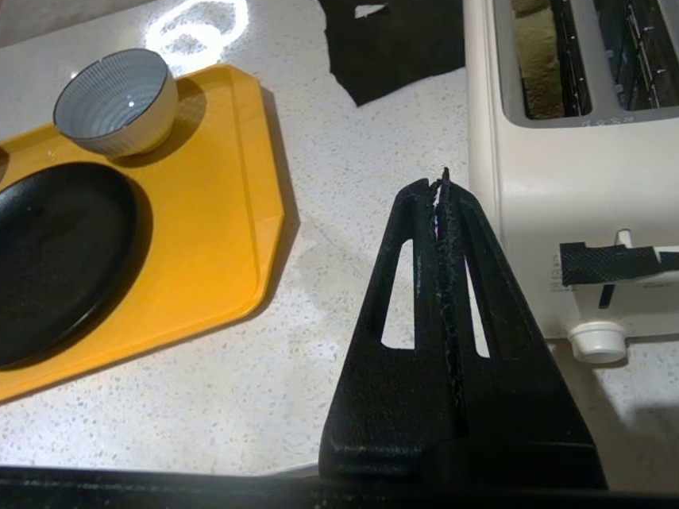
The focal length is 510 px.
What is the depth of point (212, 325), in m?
0.391
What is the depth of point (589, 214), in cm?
21.8
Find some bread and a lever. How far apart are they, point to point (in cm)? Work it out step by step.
Bread: pixel (533, 40), depth ≈ 23.6 cm
Lever: pixel (628, 263), depth ≈ 21.3 cm
Offset in the image plane ≈ 10.7 cm
Depth offset = 23.6 - 21.3 = 2.3 cm
Distance = sqrt(offset in the image plane^2 + depth offset^2) = sqrt(10.7^2 + 2.3^2) = 10.9 cm
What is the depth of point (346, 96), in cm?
50.7
